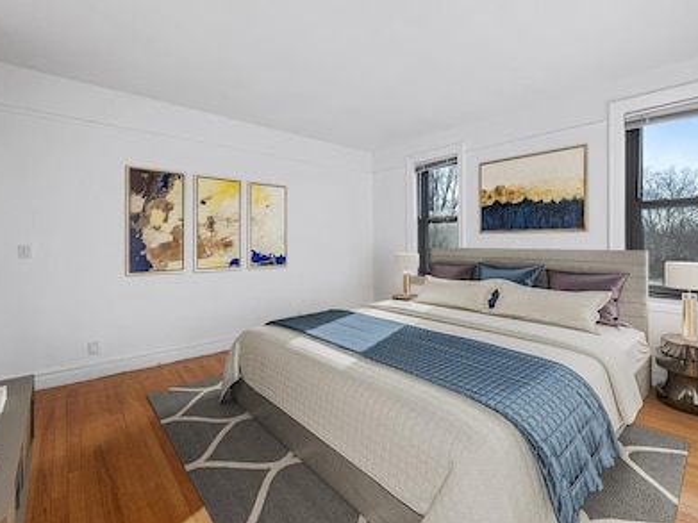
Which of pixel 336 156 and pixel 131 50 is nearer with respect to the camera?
pixel 131 50

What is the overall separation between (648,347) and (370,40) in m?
3.05

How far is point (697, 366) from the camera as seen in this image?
82.9 inches

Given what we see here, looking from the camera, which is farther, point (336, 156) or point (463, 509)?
point (336, 156)

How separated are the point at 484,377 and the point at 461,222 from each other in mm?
2776

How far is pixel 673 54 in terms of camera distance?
7.55 feet

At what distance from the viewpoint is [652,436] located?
6.62 ft

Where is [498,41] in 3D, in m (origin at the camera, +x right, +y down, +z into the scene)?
(1.07, -1.54, 2.47)

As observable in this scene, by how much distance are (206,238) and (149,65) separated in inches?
66.4

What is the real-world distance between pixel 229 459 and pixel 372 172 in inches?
165

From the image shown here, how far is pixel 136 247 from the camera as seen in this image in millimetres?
4126

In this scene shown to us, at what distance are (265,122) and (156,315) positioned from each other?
7.47 ft

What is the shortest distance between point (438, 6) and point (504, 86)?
4.28ft

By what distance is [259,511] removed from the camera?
6.27ft

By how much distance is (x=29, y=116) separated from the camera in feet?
12.0

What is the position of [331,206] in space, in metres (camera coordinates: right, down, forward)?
(-0.13, -0.76, 5.28)

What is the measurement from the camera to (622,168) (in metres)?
2.75

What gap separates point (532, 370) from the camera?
5.57 feet

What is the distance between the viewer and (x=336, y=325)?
285 cm

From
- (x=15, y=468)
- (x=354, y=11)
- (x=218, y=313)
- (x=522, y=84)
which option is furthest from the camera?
(x=218, y=313)

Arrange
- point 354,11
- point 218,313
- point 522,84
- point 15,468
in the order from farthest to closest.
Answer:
1. point 218,313
2. point 522,84
3. point 354,11
4. point 15,468

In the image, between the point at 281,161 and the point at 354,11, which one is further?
the point at 281,161

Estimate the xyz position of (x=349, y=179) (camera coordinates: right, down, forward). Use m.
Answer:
(0.11, -1.16, 5.44)
